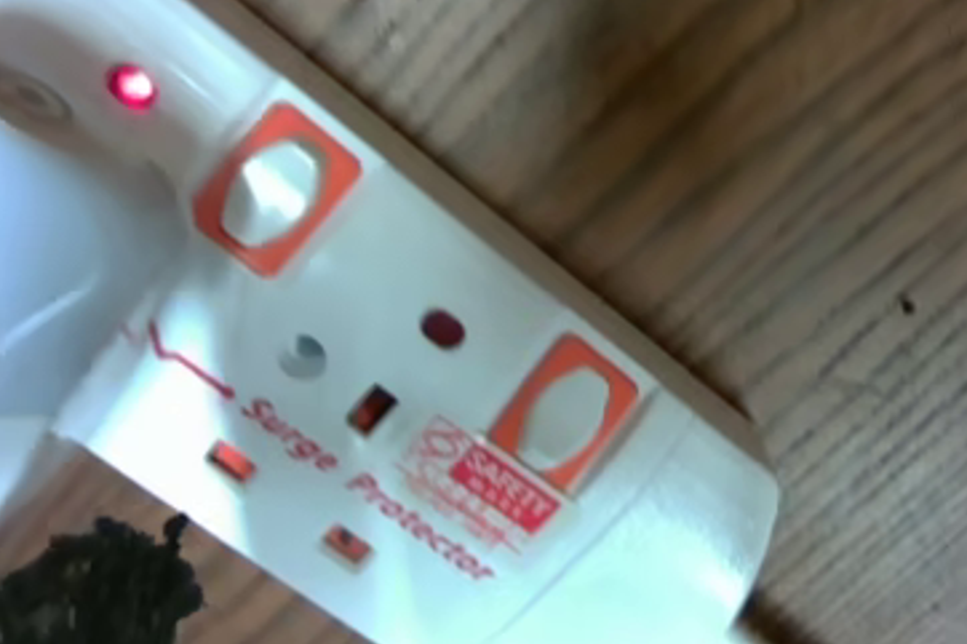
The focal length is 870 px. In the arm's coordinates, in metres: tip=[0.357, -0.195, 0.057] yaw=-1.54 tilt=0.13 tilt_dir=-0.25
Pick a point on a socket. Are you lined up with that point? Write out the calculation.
Socket: pixel (442, 420)
Going straight down, the gripper lands at: (586, 396)
Offset right in the image ≈ -0.022 m
Offset up in the image ≈ -0.002 m
Image right, in the arm's axes = (cos(yaw), sin(yaw)) = (cos(-1.54), sin(-1.54)) = (0.031, -1.000)
Image up, in the arm's axes = (-sin(yaw), cos(yaw)) = (1.000, 0.031)
Move = offset right × image right + offset up × image up = -0.022 × (0.031, -1.000) + (-0.002) × (1.000, 0.031) = (-0.003, 0.022) m
Goal = tip + move = (0.357, -0.195) + (-0.003, 0.022) = (0.354, -0.173) m
Length of the move = √((-0.003)² + 0.022²) = 0.022 m
Lined up (within 0.02 m)? 0.022 ≥ 0.02, so no
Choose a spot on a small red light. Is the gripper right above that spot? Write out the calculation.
Small red light: pixel (137, 89)
Going straight down, the gripper lands at: (586, 396)
Offset right in the image ≈ -0.063 m
Offset up in the image ≈ 0.048 m
Image right, in the arm's axes = (cos(yaw), sin(yaw)) = (cos(-1.54), sin(-1.54)) = (0.031, -1.000)
Image up, in the arm's axes = (-sin(yaw), cos(yaw)) = (1.000, 0.031)
Move = offset right × image right + offset up × image up = -0.063 × (0.031, -1.000) + 0.048 × (1.000, 0.031) = (0.046, 0.064) m
Goal = tip + move = (0.357, -0.195) + (0.046, 0.064) = (0.403, -0.131) m
Length of the move = √(0.046² + 0.064²) = 0.079 m
Lined up (within 0.02 m)? 0.079 ≥ 0.02, so no
